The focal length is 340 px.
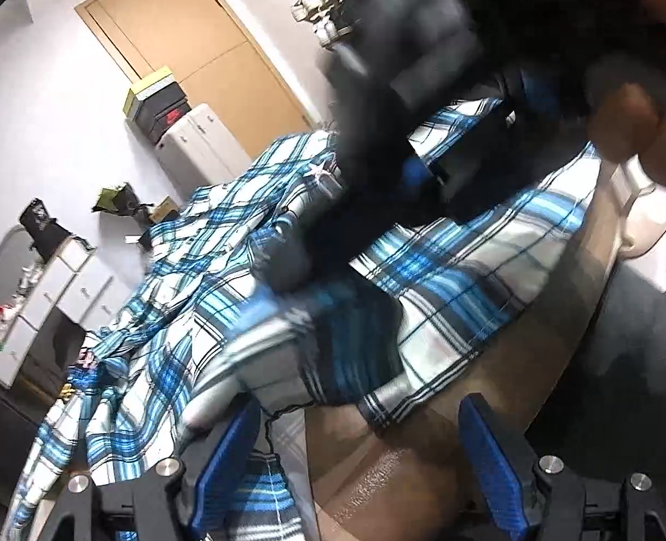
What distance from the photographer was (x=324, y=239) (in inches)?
4.03

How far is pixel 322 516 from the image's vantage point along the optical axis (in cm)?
11.4

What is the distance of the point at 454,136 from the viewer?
295 mm

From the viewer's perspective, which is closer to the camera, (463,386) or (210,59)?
(463,386)

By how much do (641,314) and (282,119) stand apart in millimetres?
2548

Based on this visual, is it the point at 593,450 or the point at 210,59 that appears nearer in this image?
the point at 593,450

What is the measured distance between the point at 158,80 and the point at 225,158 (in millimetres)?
651

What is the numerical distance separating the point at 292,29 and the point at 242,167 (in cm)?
113.0

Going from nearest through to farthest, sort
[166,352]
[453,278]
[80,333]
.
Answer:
[453,278] → [166,352] → [80,333]

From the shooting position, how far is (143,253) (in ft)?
5.13

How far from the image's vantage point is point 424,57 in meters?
0.07

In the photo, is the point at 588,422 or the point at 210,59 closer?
the point at 588,422

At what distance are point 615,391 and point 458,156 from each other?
141 mm

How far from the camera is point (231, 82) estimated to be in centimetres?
207.1

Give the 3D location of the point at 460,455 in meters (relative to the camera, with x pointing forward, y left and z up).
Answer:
(0.117, -0.052, -0.074)

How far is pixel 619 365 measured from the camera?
12.7 centimetres

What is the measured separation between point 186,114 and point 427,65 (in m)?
1.90

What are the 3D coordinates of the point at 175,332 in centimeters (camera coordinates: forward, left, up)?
(32.2, 16.4, -5.9)

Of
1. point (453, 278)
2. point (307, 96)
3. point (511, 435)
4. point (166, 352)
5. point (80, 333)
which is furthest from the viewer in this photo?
point (307, 96)

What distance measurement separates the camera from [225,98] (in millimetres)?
2073

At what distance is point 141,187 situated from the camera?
185.4 centimetres

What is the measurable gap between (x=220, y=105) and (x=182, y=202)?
2.367 feet

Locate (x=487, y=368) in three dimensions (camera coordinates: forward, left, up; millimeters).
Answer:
(134, -68, -42)
